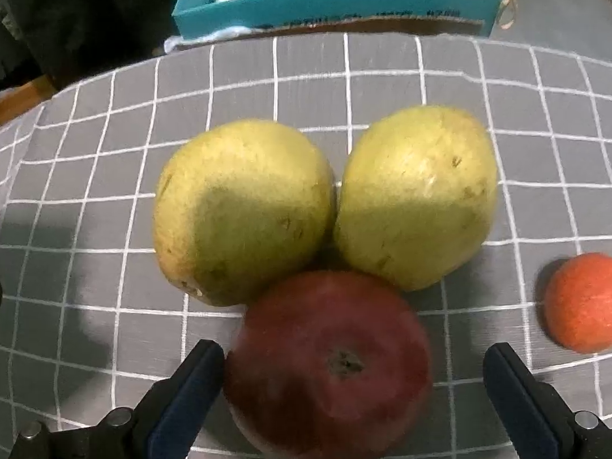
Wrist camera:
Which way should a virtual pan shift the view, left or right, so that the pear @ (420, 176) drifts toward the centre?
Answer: Right
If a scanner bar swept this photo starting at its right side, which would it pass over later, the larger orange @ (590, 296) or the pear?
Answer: The pear
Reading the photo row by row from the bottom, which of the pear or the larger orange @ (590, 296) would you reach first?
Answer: The larger orange
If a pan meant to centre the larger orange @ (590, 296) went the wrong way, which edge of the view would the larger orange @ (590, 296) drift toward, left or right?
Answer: Right
